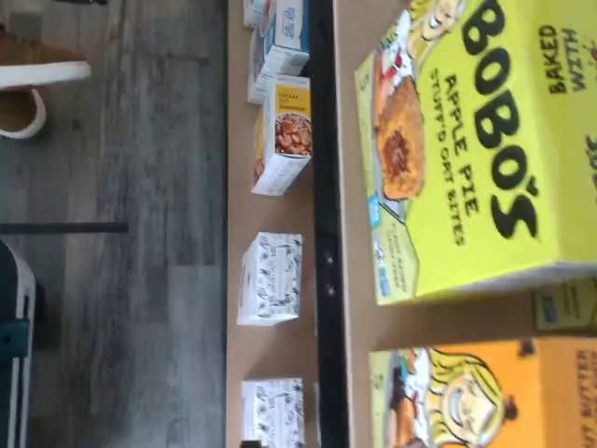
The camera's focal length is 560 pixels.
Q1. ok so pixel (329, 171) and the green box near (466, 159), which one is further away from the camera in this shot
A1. pixel (329, 171)

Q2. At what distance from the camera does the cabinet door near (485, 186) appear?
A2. no cabinet door in this image

